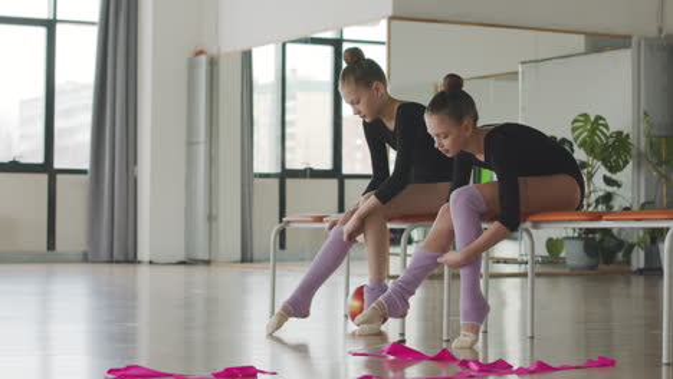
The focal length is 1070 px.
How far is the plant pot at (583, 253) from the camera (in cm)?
736.7
